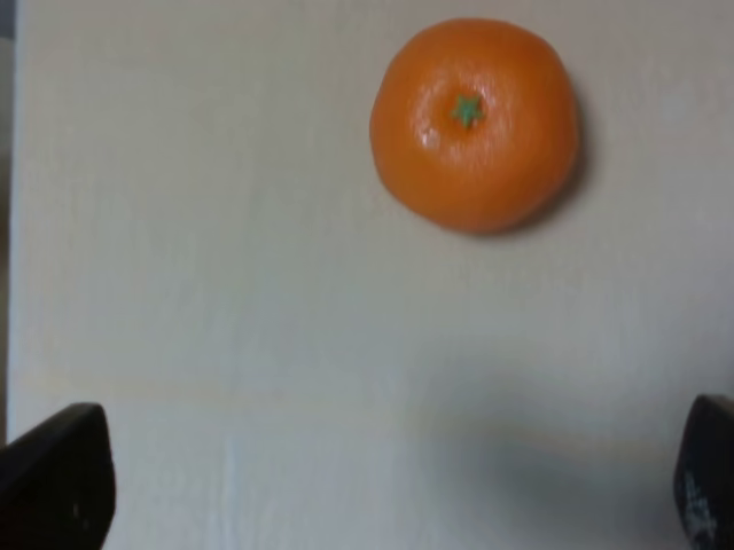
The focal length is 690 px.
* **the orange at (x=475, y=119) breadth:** 7 cm.
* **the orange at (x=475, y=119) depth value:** 24 cm.
